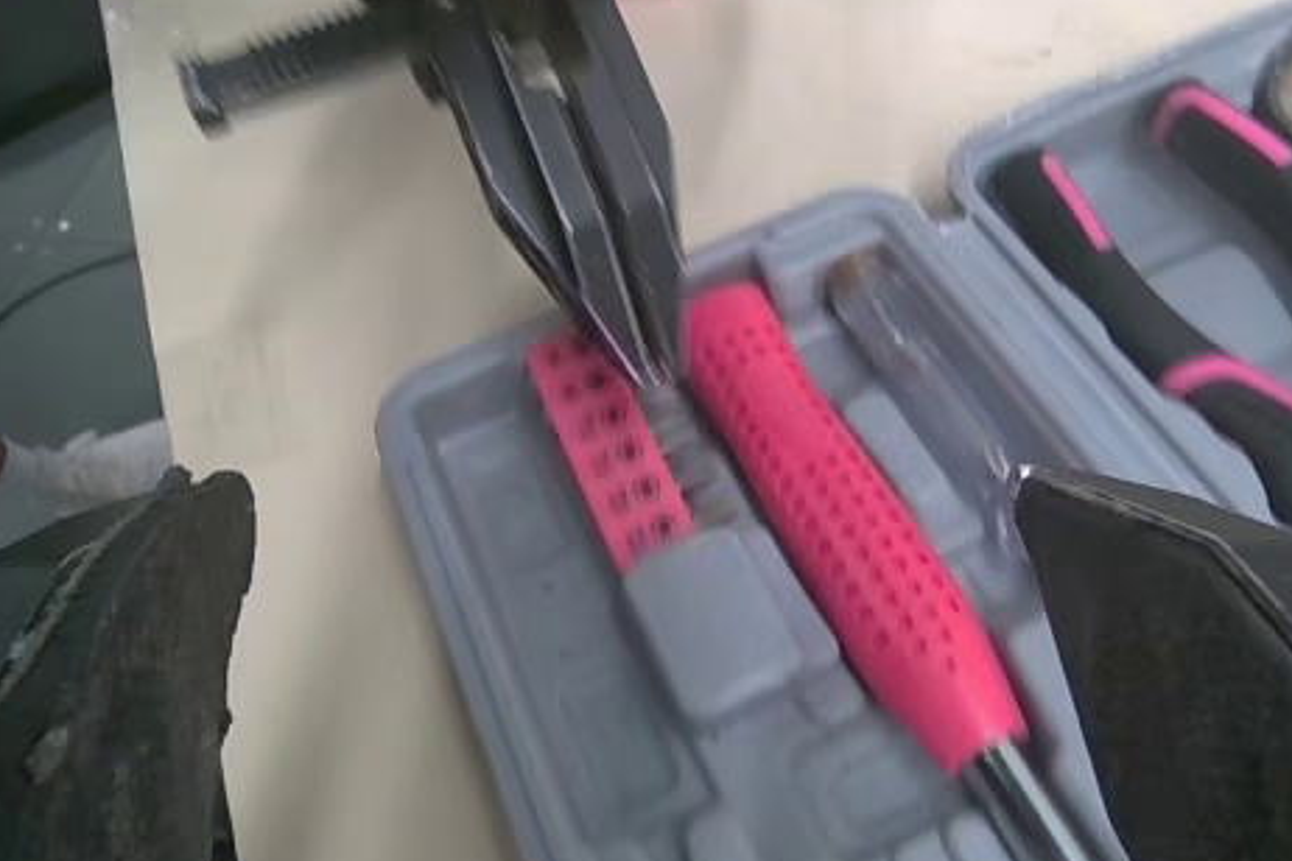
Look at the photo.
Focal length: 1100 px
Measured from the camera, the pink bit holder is 21.2cm away.
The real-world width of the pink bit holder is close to 1.6cm.
